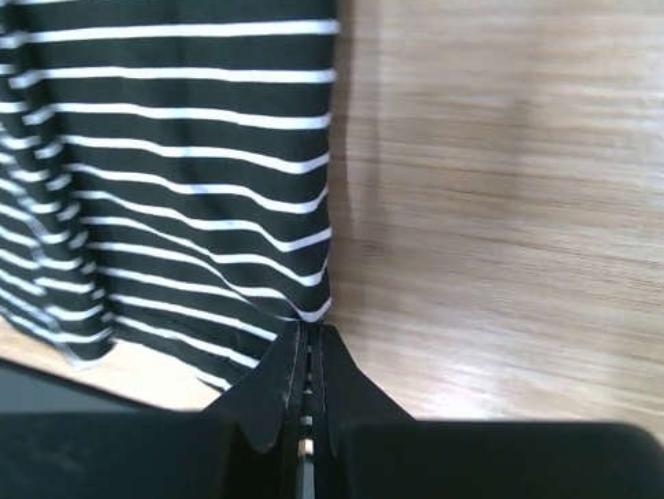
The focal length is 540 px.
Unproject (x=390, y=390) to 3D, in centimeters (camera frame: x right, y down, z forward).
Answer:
(1.9, 4.5, 17.0)

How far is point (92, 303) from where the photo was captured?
0.183 metres

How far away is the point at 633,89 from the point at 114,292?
16.5 centimetres

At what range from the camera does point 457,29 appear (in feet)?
0.372

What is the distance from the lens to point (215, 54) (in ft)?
0.406

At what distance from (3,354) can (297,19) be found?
231 mm

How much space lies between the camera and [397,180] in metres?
0.135

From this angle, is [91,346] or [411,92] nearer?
[411,92]

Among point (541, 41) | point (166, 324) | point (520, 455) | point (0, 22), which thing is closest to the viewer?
point (520, 455)

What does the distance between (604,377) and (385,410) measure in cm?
8.5

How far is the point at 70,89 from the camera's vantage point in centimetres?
14.7

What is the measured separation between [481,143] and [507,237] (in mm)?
24

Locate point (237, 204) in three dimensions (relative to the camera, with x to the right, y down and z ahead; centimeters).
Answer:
(-2.5, -1.2, 14.2)

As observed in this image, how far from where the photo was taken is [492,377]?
0.154 m

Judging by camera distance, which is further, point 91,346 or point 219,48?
point 91,346

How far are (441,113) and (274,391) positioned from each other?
7.3 centimetres

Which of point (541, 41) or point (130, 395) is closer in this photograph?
point (541, 41)

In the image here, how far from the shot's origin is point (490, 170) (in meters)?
0.125

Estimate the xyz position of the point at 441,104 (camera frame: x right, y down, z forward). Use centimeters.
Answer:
(2.5, -3.2, 12.2)

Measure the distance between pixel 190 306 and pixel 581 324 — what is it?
116 mm

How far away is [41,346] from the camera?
23.9 centimetres

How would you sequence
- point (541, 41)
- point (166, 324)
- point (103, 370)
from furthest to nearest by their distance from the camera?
point (103, 370), point (166, 324), point (541, 41)

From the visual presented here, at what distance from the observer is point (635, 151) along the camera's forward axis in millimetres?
112
